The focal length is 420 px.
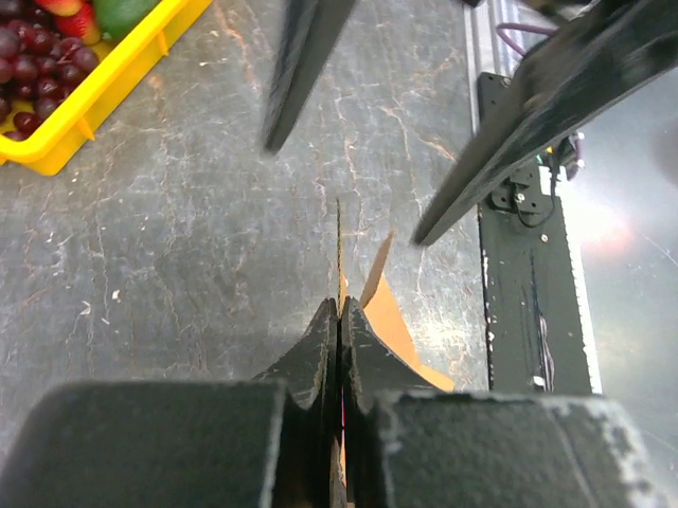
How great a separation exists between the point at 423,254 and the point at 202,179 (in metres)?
0.236

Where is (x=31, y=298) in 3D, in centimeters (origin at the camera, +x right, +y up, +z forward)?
(-25.7, -3.6, 33.6)

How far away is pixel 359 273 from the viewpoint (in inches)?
16.30

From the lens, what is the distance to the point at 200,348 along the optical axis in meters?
0.355

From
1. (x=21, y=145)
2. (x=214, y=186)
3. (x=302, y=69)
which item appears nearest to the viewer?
(x=302, y=69)

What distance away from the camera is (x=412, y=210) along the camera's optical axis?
0.454 m

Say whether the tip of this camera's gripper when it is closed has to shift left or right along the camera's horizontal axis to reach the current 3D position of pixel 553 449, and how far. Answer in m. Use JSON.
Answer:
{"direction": "right", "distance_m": 0.018}

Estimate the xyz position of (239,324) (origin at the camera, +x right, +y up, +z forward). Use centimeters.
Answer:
(-9.4, -6.2, 36.9)

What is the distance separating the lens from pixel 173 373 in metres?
0.343

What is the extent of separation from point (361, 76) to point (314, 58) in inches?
16.31

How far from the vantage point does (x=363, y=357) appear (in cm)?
9.0

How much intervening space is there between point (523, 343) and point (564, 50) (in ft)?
1.249

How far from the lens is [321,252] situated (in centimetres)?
41.2

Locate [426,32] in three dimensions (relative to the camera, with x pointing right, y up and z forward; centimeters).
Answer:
(10.9, 30.2, 55.8)

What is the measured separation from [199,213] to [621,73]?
363 millimetres

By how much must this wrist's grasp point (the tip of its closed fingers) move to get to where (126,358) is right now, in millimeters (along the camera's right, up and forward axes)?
(-177, -65, 189)

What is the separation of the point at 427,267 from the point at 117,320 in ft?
0.965

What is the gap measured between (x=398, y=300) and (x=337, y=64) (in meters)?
0.296

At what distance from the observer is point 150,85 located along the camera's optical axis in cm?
42.9

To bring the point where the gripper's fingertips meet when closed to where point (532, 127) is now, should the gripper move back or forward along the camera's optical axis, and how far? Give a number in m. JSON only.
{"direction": "back", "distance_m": 0.043}

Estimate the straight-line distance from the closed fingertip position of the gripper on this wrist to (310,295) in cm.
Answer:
24.8

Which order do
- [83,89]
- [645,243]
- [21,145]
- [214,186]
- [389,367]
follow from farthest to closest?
[645,243] > [214,186] > [83,89] > [21,145] > [389,367]

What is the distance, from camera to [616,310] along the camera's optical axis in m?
0.473

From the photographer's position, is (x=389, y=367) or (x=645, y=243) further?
(x=645, y=243)

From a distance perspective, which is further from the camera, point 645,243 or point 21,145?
point 645,243

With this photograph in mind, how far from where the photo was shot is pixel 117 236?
0.369 m

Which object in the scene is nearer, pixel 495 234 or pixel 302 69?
pixel 302 69
